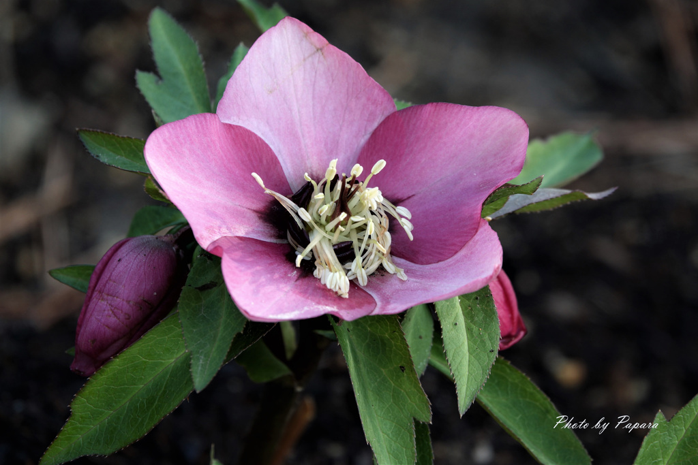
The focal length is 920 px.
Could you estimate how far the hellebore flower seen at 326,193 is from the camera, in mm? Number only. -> 170
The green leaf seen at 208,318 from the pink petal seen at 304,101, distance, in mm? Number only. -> 45
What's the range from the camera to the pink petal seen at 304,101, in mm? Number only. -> 171
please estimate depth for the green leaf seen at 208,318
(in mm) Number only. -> 155
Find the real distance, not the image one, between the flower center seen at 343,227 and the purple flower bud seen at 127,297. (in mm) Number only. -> 40
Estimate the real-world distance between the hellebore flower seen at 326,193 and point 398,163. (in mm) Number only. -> 15
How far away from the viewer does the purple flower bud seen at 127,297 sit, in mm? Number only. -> 161
